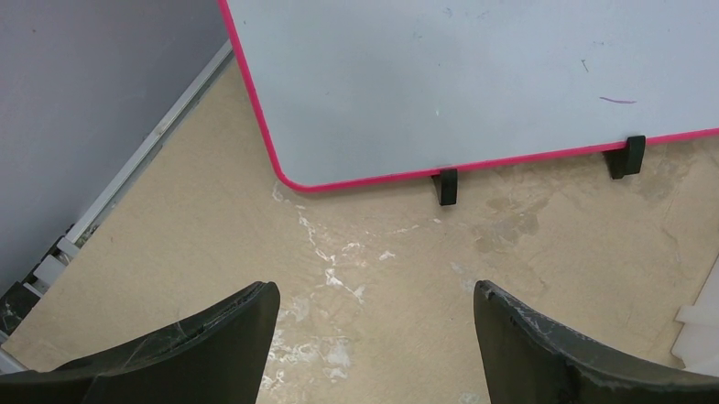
- Compute the lateral displacement of the whiteboard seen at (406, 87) from the center of the fingertips. I need it in inches.
= right by 0.6
